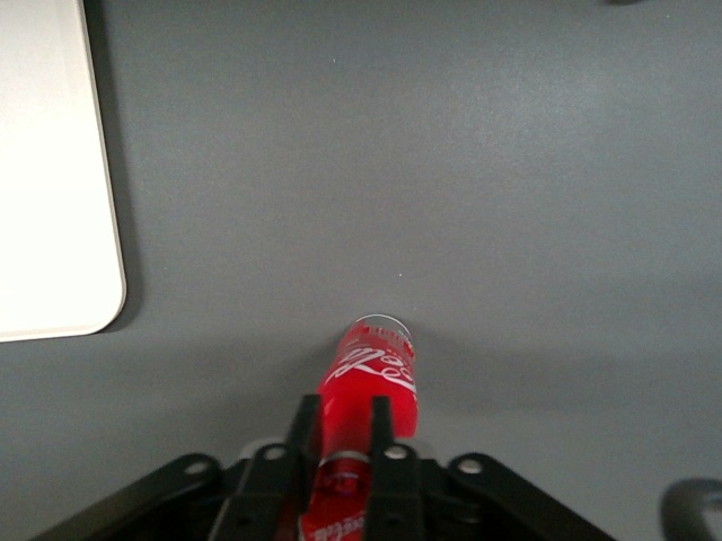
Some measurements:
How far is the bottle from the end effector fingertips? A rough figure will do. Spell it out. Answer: Four centimetres.
